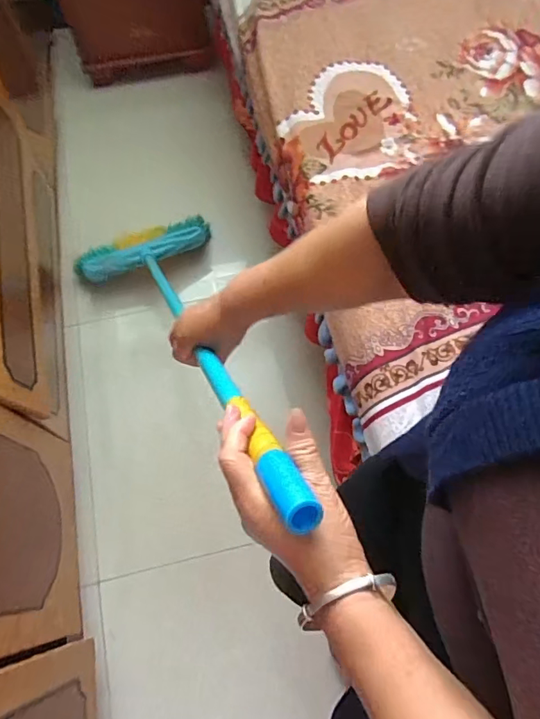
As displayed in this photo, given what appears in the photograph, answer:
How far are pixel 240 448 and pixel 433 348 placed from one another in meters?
0.384

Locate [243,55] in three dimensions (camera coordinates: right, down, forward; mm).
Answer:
(-53, -595, 938)

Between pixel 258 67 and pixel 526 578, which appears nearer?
pixel 526 578

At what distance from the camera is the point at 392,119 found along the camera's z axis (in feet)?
2.494

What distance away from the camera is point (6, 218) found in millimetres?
945

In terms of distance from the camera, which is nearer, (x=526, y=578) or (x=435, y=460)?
(x=526, y=578)

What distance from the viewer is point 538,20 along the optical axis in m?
0.886

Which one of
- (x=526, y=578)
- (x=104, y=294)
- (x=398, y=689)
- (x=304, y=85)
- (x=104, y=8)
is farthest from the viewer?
(x=104, y=8)

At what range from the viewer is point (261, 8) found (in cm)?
88.9

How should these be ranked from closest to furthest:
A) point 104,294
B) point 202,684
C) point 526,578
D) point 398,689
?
1. point 526,578
2. point 398,689
3. point 202,684
4. point 104,294

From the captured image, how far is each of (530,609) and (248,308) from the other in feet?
1.059

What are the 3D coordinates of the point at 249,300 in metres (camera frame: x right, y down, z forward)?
(-0.020, -0.055, 0.452)

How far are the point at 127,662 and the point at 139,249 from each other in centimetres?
85.5

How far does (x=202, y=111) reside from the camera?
1.631m

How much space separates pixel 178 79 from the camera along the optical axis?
1498mm

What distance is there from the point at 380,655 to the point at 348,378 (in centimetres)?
44.0

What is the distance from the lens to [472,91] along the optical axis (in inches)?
30.73

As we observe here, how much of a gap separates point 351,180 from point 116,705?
100.3cm

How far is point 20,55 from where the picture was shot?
1357 mm

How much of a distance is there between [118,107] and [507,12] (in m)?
1.171

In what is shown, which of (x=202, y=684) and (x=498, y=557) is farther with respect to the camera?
(x=202, y=684)

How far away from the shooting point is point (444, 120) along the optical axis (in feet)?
2.453

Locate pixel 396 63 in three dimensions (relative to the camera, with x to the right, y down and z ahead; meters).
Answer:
(0.210, -0.496, 0.807)
